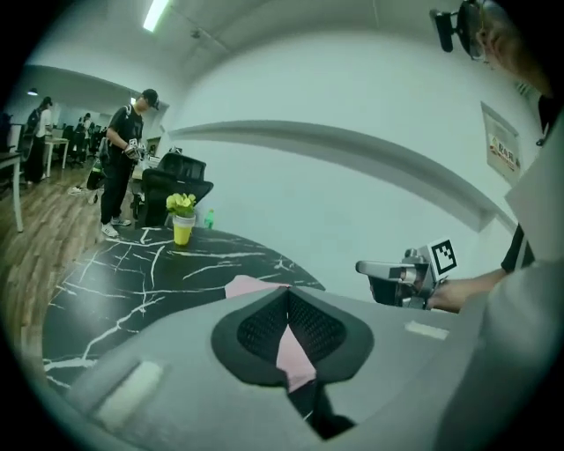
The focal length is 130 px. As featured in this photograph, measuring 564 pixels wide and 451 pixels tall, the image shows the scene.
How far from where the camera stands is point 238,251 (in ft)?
1.750

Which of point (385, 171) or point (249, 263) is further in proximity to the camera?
point (385, 171)

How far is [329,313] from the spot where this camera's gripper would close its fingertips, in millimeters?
48

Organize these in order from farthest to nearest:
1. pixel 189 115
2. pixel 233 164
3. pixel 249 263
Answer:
pixel 189 115 > pixel 233 164 > pixel 249 263

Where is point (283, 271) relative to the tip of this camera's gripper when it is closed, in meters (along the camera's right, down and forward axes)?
(-0.012, 0.152, 0.413)

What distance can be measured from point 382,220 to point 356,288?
1.491 feet

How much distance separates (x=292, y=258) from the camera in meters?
0.941

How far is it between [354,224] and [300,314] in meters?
0.792

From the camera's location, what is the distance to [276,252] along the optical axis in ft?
2.207

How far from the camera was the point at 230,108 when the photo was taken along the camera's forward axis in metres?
1.080

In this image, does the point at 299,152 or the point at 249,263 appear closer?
the point at 249,263

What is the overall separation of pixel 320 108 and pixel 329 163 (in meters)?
0.368

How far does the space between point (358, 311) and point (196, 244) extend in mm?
537

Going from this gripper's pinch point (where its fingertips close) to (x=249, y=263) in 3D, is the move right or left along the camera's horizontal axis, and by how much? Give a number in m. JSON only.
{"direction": "left", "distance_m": 0.140}

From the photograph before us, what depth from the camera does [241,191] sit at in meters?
1.171

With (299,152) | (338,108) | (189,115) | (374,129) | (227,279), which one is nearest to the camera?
(227,279)

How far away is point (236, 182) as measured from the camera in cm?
119.9

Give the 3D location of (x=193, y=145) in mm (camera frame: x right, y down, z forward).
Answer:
(-1424, -1193, 1682)

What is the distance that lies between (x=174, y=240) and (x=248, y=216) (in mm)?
748

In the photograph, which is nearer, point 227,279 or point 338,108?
point 227,279

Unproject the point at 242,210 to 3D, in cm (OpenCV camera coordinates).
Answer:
(-37.1, -10.4, 115.7)

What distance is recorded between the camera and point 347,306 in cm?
6.9

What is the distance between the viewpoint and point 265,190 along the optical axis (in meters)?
1.047

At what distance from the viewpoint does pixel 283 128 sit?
0.909 meters

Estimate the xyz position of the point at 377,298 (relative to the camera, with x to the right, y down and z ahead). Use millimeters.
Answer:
(195, 160, 222)

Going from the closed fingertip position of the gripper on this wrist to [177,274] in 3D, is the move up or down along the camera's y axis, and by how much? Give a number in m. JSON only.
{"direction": "down", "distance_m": 0.087}

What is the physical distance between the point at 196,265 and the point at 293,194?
29.57 inches
